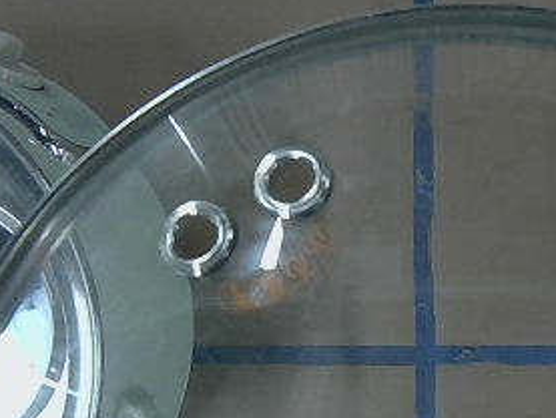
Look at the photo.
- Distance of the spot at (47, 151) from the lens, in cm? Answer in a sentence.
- The camera is separated from the spot at (47, 151) by 39.2 cm.
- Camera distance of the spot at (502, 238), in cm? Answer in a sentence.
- From the look of it, the spot at (502, 238) is 44.6 cm from the camera.
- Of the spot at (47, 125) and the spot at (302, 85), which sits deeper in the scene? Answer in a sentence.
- Between the spot at (47, 125) and the spot at (302, 85), the one lying at greater depth is the spot at (47, 125).
